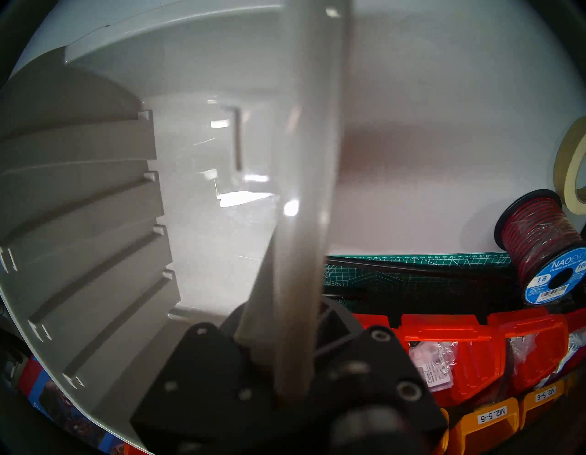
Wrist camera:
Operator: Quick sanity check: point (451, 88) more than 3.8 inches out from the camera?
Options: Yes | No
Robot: Yes
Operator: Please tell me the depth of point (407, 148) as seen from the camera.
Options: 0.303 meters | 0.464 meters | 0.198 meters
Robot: 0.198 meters
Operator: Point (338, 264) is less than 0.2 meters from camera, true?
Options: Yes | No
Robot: No
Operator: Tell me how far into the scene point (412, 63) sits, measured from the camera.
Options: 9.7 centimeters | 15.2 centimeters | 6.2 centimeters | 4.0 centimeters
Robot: 15.2 centimeters
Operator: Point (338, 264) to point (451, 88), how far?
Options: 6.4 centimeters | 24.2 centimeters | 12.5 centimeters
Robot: 24.2 centimeters
